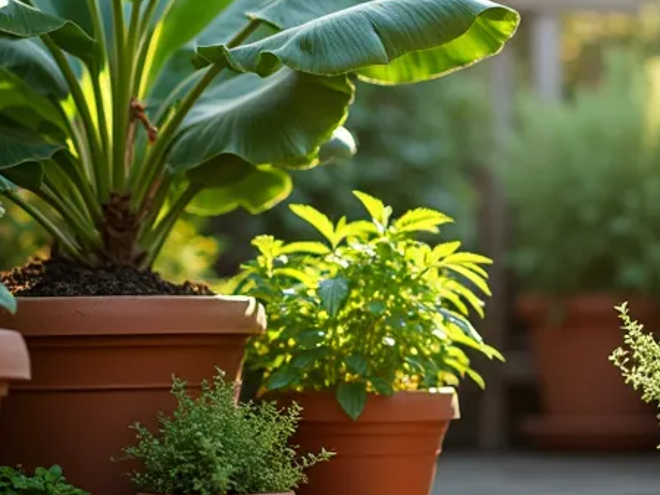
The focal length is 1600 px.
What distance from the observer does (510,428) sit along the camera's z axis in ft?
22.2

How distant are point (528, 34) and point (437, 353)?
505cm

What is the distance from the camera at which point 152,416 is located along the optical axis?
3.28m

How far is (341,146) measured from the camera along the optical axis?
12.5ft

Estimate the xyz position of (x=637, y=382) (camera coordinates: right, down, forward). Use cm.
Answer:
(63, 28, 324)

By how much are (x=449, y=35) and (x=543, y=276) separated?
127 inches

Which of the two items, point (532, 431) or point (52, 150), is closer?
point (52, 150)

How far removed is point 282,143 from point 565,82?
7.12 m

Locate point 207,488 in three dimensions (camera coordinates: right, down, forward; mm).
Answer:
(-216, 429, 2904)

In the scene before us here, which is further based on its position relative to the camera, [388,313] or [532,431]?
[532,431]

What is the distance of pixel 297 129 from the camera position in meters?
3.41

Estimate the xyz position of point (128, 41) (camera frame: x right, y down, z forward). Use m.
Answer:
(-0.44, -0.45, 3.54)

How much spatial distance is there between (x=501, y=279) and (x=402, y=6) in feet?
11.6

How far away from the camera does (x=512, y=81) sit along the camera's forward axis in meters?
6.99

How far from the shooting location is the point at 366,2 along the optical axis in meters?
3.38

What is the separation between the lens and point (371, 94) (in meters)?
6.75

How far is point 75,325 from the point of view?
10.5 ft

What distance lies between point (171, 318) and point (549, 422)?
3273 mm

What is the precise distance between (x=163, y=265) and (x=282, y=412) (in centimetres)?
188

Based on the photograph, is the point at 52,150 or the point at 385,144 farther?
the point at 385,144

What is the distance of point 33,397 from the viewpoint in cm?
325
